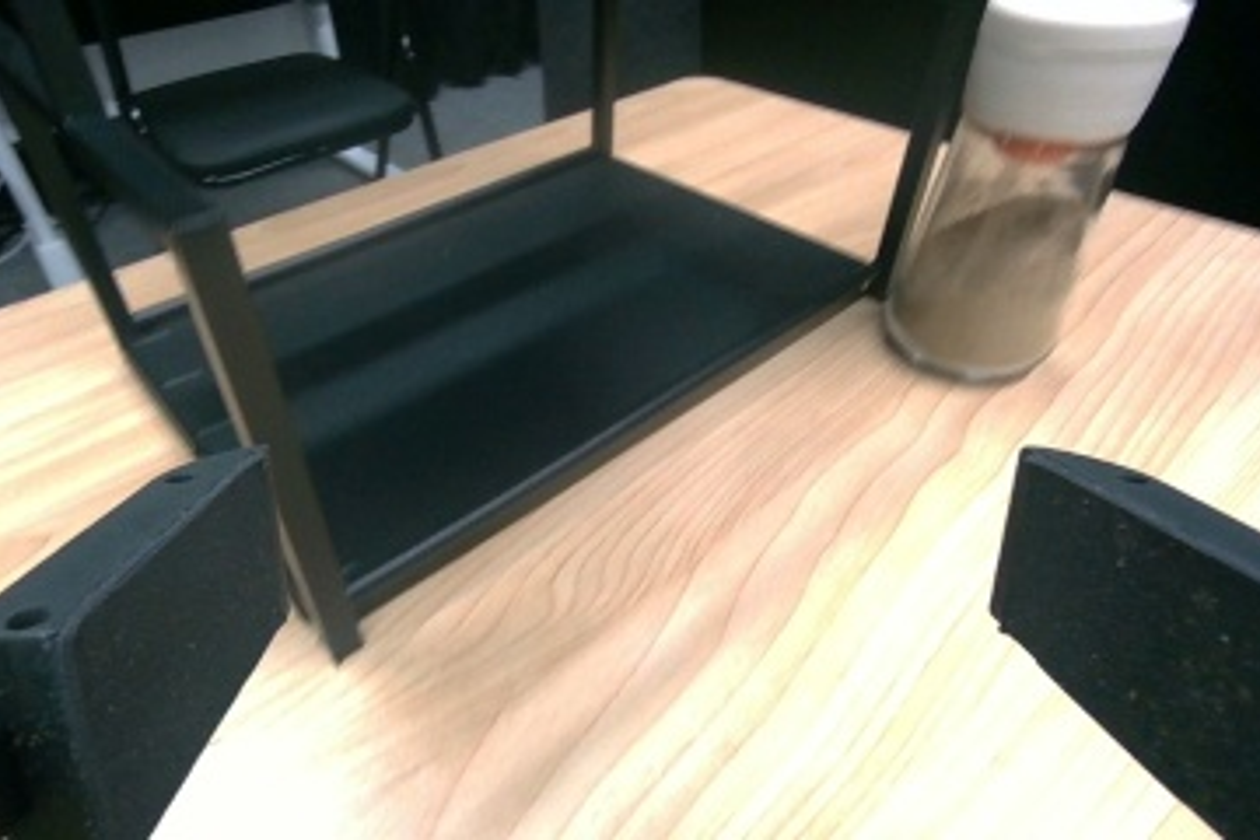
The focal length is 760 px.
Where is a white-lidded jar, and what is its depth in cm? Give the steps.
Pixel: (1020, 194)
Edges: (955, 142), (1100, 203)
Apparent size = sqrt((1100 - 955)**2 + (203 - 142)**2) = 157 px
Physical size ~ 4.3 cm
Distance from the camera = focal length * physical size / apparent size = 760 * 4.3 / 157 = 20.8 cm
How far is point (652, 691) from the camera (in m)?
0.17
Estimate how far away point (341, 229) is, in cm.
38.6
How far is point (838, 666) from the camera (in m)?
0.17
